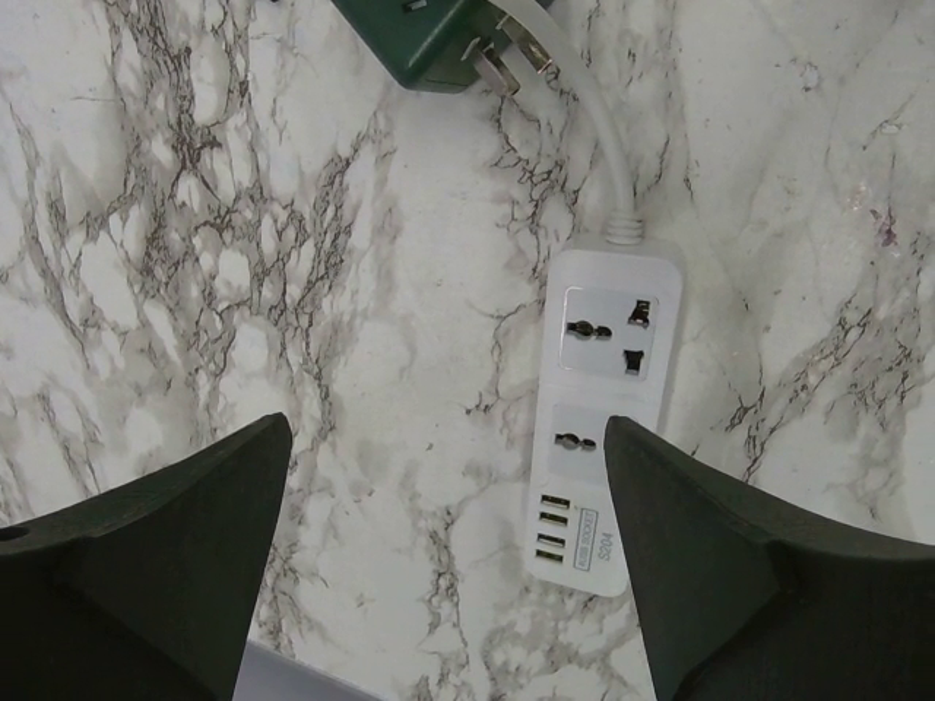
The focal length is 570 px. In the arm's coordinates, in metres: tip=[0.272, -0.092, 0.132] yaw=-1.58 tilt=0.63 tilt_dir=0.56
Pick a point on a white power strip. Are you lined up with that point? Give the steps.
White power strip: pixel (611, 300)
Where the gripper would land if lowered vertically: (537, 333)
Error right in the image ≈ 0.028 m
Error up in the image ≈ 0.016 m
Image right, in the arm's axes = (cos(yaw), sin(yaw)) = (cos(-1.58), sin(-1.58)) = (-0.009, -1.000)
Image up, in the arm's axes = (-sin(yaw), cos(yaw)) = (1.000, -0.009)
Move = error right × image right + error up × image up = 0.028 × (-0.009, -1.000) + 0.016 × (1.000, -0.009) = (0.016, -0.028) m
Target = tip + move = (0.272, -0.092) + (0.016, -0.028) = (0.288, -0.120) m
Length of the move = √(0.016² + (-0.028)²) = 0.032 m
Lined up (within 0.02 m)? 0.032 ≥ 0.02, so no
